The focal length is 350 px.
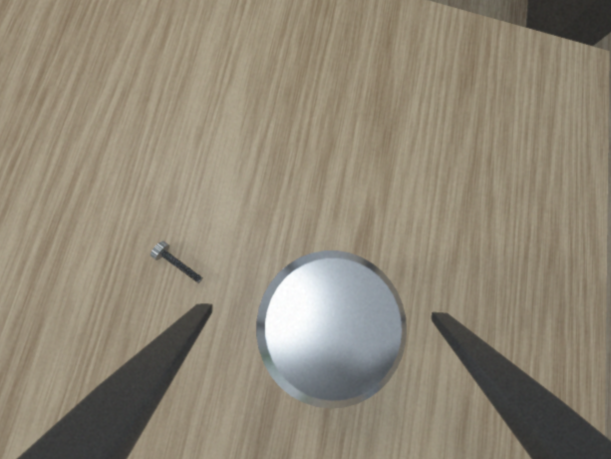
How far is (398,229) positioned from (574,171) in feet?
0.59

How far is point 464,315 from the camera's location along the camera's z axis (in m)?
0.28

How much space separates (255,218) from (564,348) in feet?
0.90

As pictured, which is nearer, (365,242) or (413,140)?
(365,242)

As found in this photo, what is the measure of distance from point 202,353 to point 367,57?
28.5cm

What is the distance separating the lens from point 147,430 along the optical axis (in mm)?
238

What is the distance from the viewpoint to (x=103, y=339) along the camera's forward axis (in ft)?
0.81

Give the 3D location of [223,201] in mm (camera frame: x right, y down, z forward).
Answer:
(-64, -22, 275)

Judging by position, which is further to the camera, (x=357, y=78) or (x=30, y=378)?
(x=357, y=78)

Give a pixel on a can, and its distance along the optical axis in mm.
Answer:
[331,329], 146 mm

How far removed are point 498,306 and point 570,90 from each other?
0.23m

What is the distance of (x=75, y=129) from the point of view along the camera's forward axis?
273 millimetres

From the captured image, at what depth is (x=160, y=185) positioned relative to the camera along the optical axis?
272 mm

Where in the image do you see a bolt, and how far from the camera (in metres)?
[173, 260], 0.253 metres

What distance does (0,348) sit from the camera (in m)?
0.24

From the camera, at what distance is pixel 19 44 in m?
0.28

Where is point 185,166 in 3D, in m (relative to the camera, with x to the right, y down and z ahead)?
(-0.095, -0.050, 0.277)

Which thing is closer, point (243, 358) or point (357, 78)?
point (243, 358)

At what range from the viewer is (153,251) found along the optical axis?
0.25m
